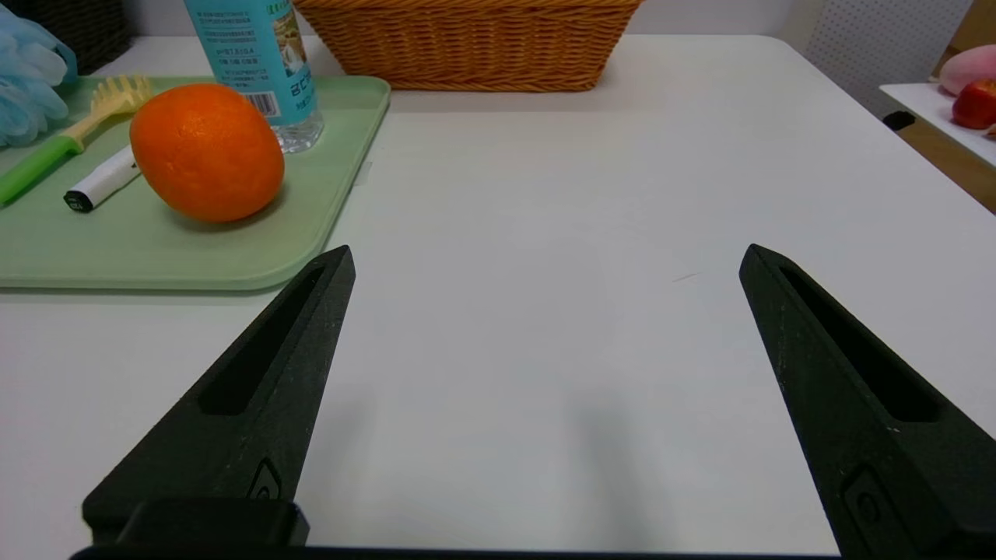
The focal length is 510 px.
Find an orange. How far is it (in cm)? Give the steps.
Pixel: (205, 146)
Edges: (152, 186), (265, 118)
Size in pixels = √((265 − 152)² + (186 − 118)²) = 132 px
True size ≈ 6.9 cm
Depth = focal length × true size ÷ size in pixels = 510 × 6.9 ÷ 132 = 26.7 cm
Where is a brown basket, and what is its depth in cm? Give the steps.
Pixel: (468, 45)
Edges: (327, 45), (614, 45)
Size in pixels = 614 − 327 = 287 px
True size ≈ 24.0 cm
Depth = focal length × true size ÷ size in pixels = 510 × 24.0 ÷ 287 = 42.6 cm
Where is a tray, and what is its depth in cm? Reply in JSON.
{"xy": [129, 246], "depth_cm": 28.9}
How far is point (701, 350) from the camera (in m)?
0.232
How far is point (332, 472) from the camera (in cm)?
18.8
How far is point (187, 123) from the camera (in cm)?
25.7
